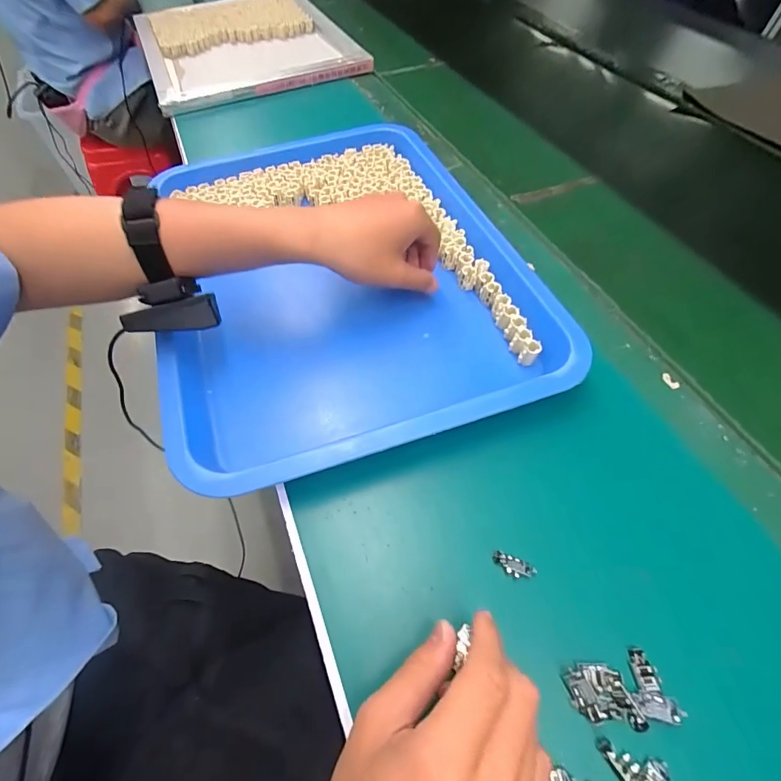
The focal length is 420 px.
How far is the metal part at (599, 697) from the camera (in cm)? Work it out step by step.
Edges: (562, 671), (647, 729)
True size ~ 5.8 cm
Apparent size = sqrt((647 - 562)**2 + (729 - 671)**2) = 103 px
Depth = focal length * true size / apparent size = 420 * 5.8 / 103 = 23.7 cm
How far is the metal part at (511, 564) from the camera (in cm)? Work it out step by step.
Edges: (491, 558), (535, 576)
True size ~ 3.1 cm
Apparent size = sqrt((535 - 491)**2 + (576 - 558)**2) = 48 px
Depth = focal length * true size / apparent size = 420 * 3.1 / 48 = 27.1 cm
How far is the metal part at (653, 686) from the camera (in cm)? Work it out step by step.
Edges: (628, 648), (679, 725)
True size ~ 5.2 cm
Apparent size = sqrt((679 - 628)**2 + (725 - 648)**2) = 92 px
Depth = focal length * true size / apparent size = 420 * 5.2 / 92 = 23.7 cm
